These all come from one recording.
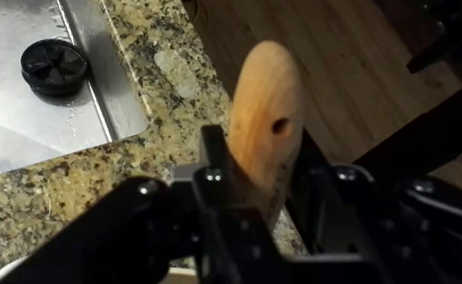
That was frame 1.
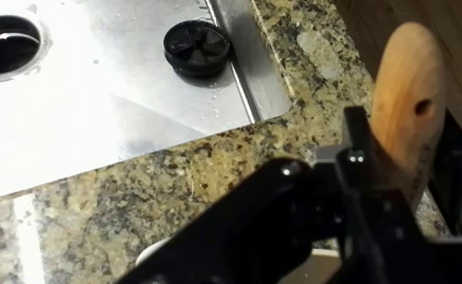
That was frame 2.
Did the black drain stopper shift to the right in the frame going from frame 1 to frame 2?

Yes

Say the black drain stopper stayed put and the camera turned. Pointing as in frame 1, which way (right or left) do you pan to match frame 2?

Left

